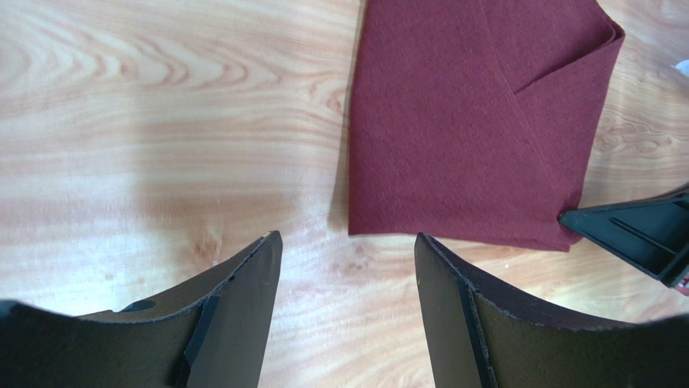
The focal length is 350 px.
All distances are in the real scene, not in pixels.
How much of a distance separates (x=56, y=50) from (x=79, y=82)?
15 mm

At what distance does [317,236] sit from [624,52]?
377 mm

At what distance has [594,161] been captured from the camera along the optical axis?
34.4 centimetres

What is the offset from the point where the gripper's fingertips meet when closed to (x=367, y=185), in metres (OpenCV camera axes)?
(0.012, -0.026, 0.069)

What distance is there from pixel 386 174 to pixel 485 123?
9.7cm

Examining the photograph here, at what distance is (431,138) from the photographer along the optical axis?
0.794 feet

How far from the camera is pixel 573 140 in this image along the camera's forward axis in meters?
0.31

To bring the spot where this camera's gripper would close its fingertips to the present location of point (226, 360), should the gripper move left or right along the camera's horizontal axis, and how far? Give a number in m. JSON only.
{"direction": "left", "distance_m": 0.029}

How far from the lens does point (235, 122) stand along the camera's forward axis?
0.19 m

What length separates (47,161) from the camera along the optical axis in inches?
5.96

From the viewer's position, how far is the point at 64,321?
0.04 meters

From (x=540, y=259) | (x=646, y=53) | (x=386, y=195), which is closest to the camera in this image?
(x=386, y=195)

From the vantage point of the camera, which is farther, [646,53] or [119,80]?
[646,53]

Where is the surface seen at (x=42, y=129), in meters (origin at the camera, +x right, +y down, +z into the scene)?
(-0.133, -0.030, 0.150)

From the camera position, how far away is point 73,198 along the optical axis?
0.514 feet

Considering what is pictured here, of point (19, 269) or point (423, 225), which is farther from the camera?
point (423, 225)

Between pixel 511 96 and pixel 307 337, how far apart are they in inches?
9.20

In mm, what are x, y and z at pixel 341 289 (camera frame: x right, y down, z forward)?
(-5, 59, 223)

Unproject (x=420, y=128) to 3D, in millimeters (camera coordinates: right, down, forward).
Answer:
(48, -47, 237)

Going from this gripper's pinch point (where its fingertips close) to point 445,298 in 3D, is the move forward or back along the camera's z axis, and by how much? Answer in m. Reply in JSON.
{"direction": "back", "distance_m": 0.047}

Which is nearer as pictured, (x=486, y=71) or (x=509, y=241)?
(x=486, y=71)

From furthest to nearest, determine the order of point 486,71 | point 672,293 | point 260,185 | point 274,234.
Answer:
point 672,293
point 486,71
point 260,185
point 274,234

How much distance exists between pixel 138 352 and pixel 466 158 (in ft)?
0.80

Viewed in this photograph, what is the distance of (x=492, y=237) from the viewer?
0.28 m

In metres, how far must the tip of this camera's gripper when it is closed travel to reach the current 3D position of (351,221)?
0.07

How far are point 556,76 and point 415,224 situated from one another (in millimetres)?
192

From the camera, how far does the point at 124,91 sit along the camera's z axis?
0.16 metres
